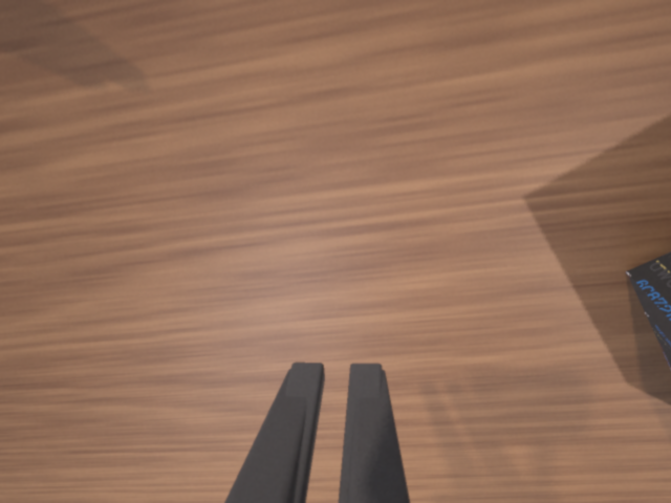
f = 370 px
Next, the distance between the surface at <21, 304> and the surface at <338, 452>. About 22.6cm, straight-line.
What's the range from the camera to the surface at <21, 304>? About 23.7cm from the camera.
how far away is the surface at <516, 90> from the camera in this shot Approximately 13.3cm.
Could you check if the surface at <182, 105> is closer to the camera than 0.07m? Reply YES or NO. NO
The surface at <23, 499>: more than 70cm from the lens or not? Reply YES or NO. NO
